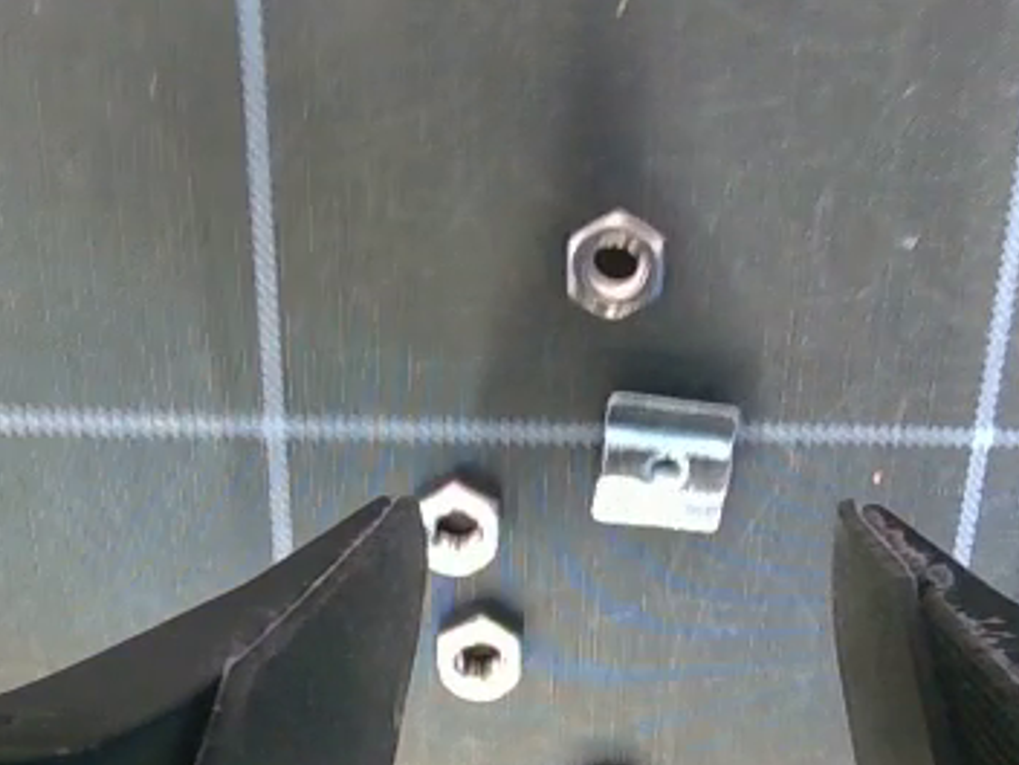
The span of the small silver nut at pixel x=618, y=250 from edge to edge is 1.4 centimetres.
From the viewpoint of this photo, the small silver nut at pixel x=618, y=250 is 16.2 centimetres away.
